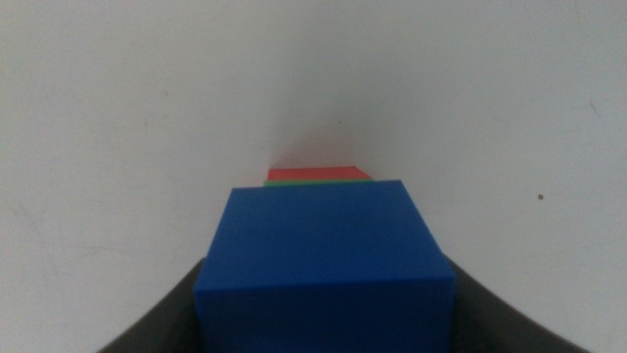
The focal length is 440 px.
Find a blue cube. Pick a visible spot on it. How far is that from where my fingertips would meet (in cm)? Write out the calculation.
Where the fingertips would meet: at (332, 285), depth ≈ 11.9 cm
Blue cube: at (327, 276), depth ≈ 9.6 cm
Ahead = object depth − fingertip depth = 9.6 − 11.9 = -2.3 cm
Right of the fingertips ≈ -0.2 cm
Down from the fingertips ≈ -0.8 cm
Distance = √(ahead² + right² + down²) = √((-2.3)² + (-0.2)² + (-0.8)²) = 2.4 cm
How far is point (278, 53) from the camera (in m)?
0.241
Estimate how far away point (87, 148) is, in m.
0.241
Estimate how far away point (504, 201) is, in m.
0.259
